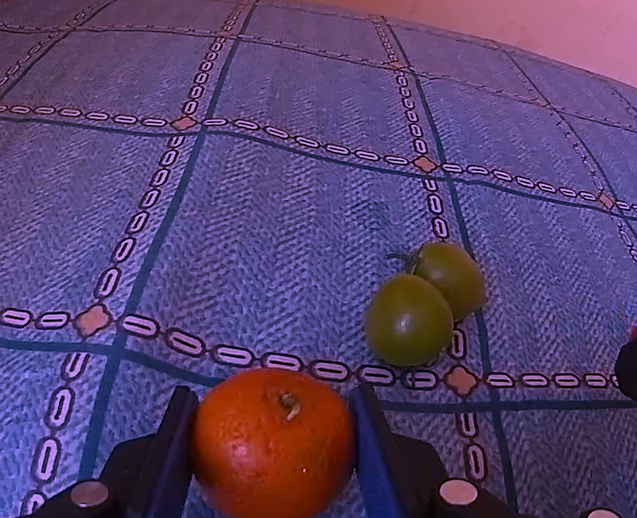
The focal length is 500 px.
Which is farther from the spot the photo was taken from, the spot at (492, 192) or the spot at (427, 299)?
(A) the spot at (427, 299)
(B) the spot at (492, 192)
(B) the spot at (492, 192)
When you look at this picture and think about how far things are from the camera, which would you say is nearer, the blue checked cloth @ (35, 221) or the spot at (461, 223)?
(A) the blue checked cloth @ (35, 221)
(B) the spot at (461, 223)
(A) the blue checked cloth @ (35, 221)
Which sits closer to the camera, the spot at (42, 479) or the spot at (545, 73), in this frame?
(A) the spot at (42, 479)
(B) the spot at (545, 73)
(A) the spot at (42, 479)
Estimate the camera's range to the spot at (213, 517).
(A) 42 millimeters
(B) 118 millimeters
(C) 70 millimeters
(B) 118 millimeters
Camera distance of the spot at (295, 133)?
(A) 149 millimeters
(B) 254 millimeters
(B) 254 millimeters
